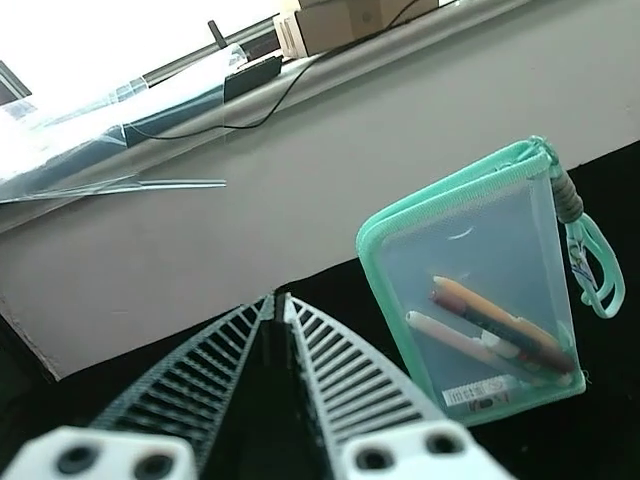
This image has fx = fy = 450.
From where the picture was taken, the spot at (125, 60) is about 820 mm away.
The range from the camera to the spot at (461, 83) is 572 mm.
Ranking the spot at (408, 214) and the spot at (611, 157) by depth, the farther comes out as the spot at (611, 157).
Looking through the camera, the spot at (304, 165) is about 592 mm away.
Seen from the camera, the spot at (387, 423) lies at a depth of 87 mm.
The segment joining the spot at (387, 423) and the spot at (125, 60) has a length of 895 mm.
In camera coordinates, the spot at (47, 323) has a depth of 660 mm.
